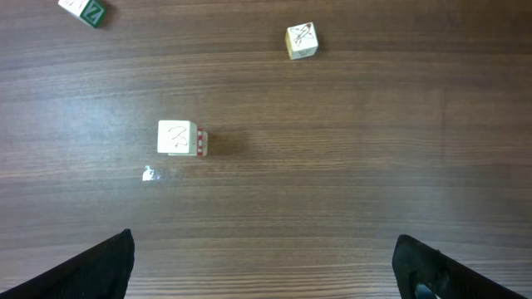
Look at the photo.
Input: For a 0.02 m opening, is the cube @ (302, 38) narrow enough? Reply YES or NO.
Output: NO
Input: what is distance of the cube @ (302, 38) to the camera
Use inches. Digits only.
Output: 12.6
